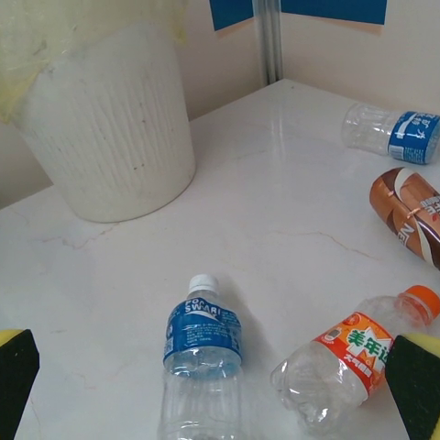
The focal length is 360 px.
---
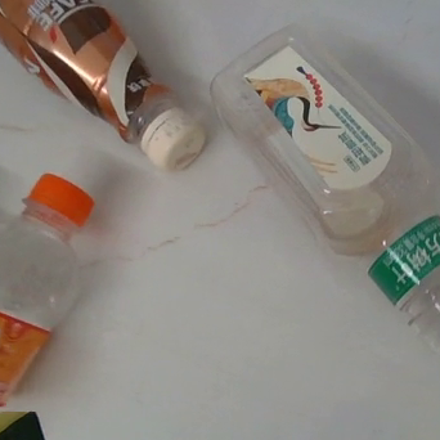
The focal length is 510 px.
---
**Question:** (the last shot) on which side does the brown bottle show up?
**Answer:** Left.

